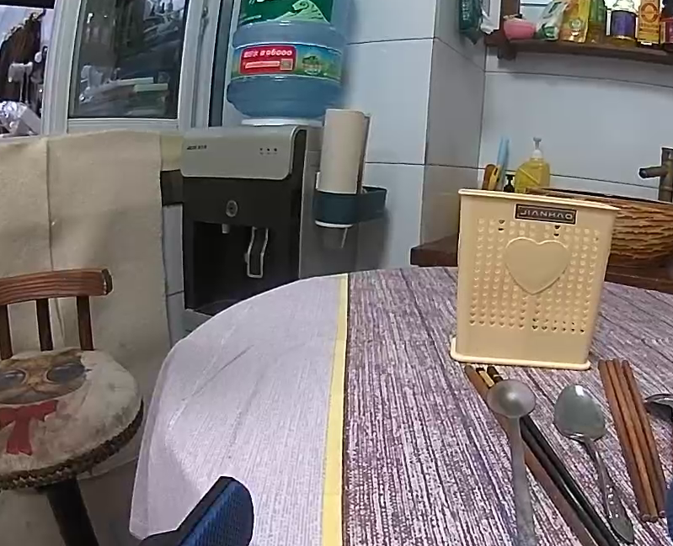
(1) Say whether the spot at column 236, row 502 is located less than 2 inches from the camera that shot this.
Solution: No
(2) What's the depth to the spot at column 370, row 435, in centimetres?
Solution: Approximately 33.0 centimetres.
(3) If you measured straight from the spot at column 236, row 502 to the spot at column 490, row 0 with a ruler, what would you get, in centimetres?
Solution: About 157.1 centimetres.
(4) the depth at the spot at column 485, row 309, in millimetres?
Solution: Looks like 443 millimetres.
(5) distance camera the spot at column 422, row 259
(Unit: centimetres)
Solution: 110.9 centimetres.
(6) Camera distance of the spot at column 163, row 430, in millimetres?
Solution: Estimated at 339 millimetres.
